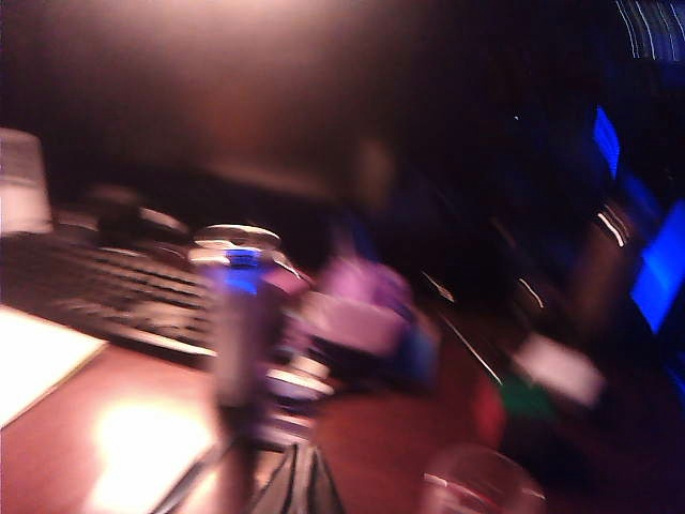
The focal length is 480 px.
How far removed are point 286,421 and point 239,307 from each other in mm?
141

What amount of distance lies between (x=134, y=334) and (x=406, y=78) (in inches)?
21.54

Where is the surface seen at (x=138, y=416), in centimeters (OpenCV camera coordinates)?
(-22.9, 17.0, 52.5)

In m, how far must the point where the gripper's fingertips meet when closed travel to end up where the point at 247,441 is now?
0.452

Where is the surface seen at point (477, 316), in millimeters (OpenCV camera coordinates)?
(201, 93, 775)

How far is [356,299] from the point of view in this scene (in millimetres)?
615

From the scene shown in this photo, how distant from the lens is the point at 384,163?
2.714ft

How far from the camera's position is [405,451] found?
20.31 inches

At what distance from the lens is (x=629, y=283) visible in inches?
26.53

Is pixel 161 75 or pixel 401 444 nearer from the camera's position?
pixel 401 444

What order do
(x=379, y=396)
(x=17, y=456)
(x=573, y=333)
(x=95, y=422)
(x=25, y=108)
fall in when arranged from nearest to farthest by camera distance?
1. (x=17, y=456)
2. (x=95, y=422)
3. (x=379, y=396)
4. (x=573, y=333)
5. (x=25, y=108)

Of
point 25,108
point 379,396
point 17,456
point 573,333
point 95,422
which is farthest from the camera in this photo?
point 25,108

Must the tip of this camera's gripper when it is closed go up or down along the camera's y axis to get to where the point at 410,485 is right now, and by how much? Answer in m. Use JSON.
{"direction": "down", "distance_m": 0.185}

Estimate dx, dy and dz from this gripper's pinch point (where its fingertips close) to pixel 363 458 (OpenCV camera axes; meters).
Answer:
(0.021, 0.169, 0.407)

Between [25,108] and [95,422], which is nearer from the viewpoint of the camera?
[95,422]

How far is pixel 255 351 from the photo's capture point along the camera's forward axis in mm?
533

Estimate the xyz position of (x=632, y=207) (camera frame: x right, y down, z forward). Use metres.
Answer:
(0.380, -0.069, 0.662)

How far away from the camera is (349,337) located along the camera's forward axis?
624mm

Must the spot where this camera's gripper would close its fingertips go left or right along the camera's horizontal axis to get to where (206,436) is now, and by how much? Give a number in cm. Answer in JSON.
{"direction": "left", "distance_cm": 14.3}

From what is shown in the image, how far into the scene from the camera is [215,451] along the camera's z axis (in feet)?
1.618

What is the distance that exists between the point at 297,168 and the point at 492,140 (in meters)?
0.339

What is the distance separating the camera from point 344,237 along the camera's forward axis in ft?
2.816

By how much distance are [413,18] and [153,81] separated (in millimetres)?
417

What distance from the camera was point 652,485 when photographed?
1.658ft

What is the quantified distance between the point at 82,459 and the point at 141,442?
0.177ft

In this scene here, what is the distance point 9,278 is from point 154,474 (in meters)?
0.445

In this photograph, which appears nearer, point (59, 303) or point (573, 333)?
point (59, 303)
